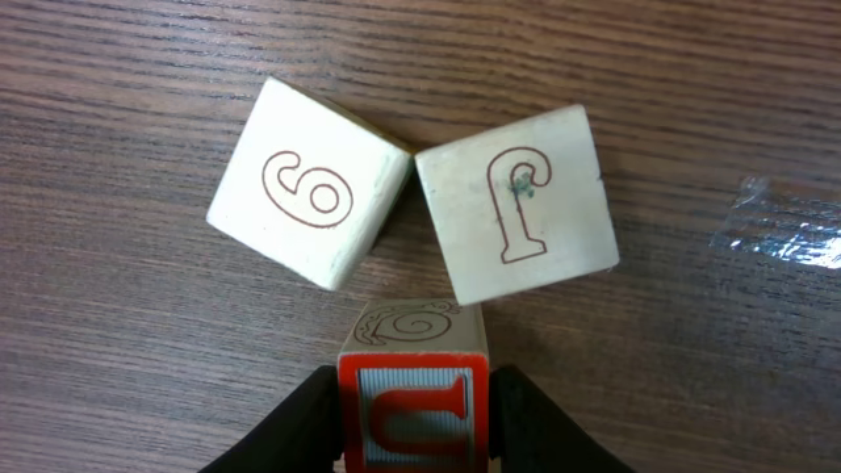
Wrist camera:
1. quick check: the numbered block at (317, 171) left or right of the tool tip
left
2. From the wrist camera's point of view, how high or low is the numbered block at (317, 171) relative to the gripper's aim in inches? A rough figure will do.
2 in up
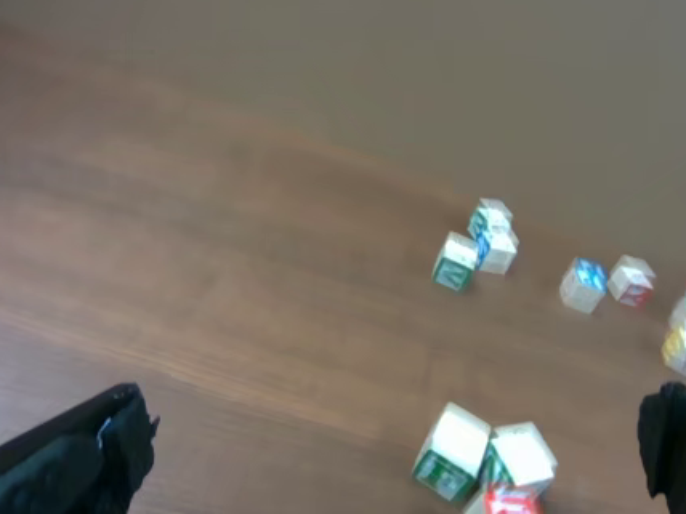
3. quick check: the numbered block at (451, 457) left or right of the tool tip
right
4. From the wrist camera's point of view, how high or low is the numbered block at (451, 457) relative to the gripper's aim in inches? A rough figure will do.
6 in down
